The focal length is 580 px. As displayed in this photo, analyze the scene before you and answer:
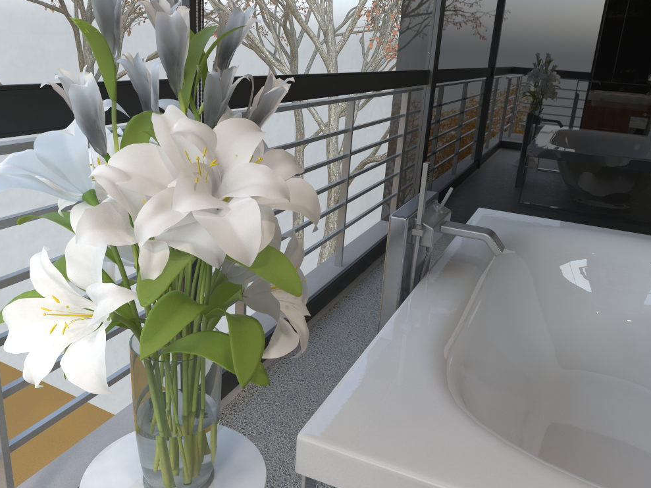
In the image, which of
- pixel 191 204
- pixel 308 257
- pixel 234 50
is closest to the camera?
pixel 191 204

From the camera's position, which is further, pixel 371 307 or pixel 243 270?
pixel 371 307

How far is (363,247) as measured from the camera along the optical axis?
5504 millimetres

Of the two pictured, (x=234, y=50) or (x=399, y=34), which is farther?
(x=399, y=34)

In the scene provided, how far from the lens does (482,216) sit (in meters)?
2.64

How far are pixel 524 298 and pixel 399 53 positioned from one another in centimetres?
414

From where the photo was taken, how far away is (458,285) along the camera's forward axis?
1.83 meters

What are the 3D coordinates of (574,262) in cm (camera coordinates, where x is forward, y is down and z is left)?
(246, 8, -105)

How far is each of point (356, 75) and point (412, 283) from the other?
1.17 m

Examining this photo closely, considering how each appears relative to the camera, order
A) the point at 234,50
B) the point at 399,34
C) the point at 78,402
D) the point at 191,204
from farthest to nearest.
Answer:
1. the point at 399,34
2. the point at 78,402
3. the point at 234,50
4. the point at 191,204

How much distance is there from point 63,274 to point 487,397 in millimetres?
1282

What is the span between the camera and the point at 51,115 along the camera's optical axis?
116cm

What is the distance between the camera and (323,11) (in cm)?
1228

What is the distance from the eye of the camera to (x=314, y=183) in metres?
3.27

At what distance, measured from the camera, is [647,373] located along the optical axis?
227cm

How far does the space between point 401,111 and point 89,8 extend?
11.3 m

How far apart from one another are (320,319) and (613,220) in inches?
83.7

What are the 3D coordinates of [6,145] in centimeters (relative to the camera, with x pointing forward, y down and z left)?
(381, -65, 208)

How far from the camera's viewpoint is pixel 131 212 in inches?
27.5

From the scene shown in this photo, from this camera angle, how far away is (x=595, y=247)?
2453 mm

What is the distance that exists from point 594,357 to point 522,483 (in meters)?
1.56

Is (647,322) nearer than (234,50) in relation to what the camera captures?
No

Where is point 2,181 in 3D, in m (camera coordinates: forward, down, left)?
(0.76, -0.08, 0.42)
